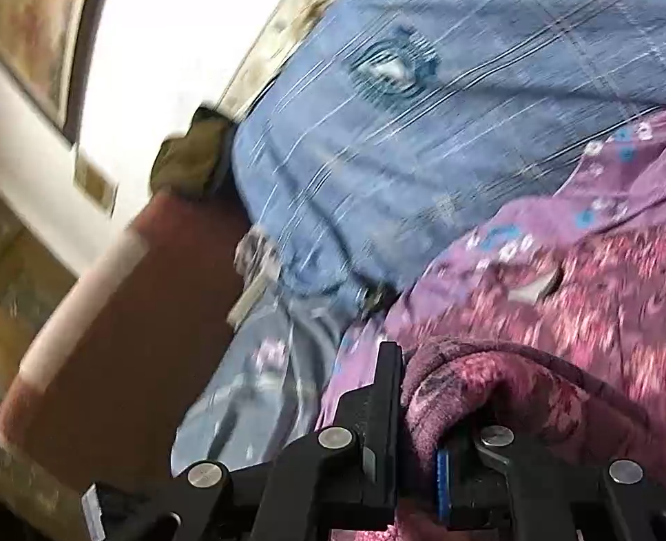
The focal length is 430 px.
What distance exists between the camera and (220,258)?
1037 mm

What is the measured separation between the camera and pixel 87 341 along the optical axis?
2.676 feet

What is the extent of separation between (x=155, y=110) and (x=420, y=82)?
1043mm

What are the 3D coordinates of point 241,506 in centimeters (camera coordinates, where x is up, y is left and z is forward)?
(-4.5, 1.9, 7.1)

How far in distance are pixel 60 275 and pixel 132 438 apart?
223.7cm

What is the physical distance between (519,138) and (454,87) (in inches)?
4.28

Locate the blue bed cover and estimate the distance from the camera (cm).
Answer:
(536, 0), 36.7 cm

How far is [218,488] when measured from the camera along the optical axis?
2.74 inches

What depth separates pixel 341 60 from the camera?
59.8 centimetres

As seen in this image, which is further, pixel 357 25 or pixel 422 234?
pixel 422 234

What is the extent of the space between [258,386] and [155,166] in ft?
2.271

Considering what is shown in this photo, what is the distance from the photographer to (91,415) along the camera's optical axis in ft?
2.526

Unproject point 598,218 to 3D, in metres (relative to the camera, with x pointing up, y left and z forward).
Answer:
(0.052, -0.275, 0.378)

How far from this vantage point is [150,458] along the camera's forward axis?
2.654 feet

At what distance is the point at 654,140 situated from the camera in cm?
32.6

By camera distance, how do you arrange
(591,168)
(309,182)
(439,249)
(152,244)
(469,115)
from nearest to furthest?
(591,168) → (469,115) → (439,249) → (309,182) → (152,244)

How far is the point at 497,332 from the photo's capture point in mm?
415

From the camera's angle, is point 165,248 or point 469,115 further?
point 165,248

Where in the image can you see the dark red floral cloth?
(467, 378)
